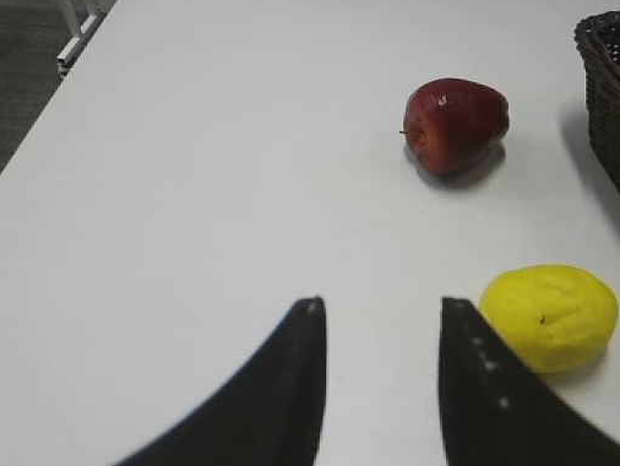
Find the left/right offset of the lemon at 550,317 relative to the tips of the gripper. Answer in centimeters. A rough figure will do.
right by 9 cm

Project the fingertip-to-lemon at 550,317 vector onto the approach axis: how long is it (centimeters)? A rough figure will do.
18 cm

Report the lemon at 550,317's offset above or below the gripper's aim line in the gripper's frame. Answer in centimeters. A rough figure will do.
down by 11 cm

